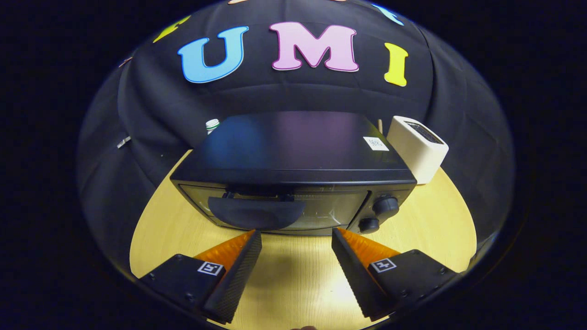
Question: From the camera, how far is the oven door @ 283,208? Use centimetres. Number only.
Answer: 14.5

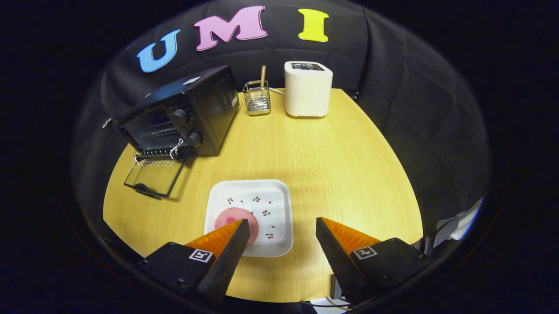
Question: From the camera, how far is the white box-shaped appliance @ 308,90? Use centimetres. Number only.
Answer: 31.7

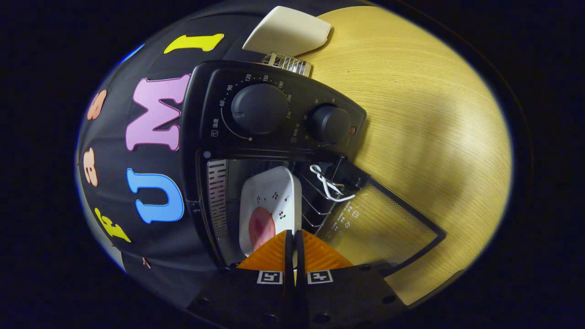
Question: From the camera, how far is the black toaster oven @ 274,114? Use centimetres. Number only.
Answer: 8.8

